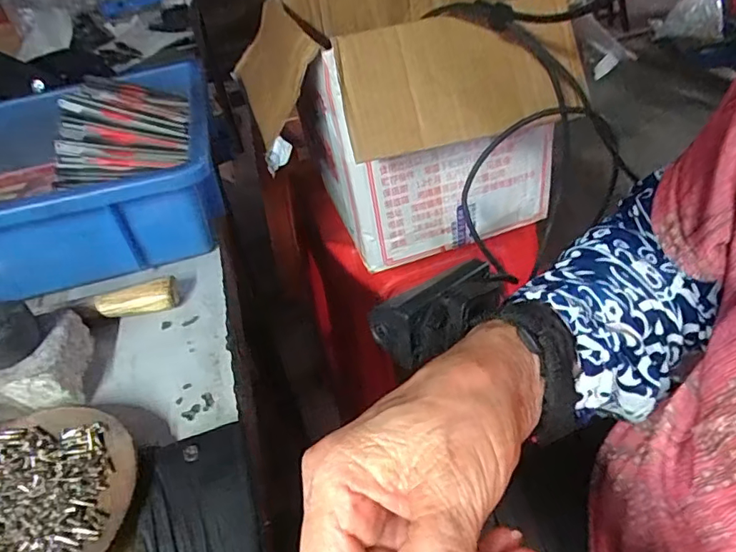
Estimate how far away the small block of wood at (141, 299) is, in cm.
35.5
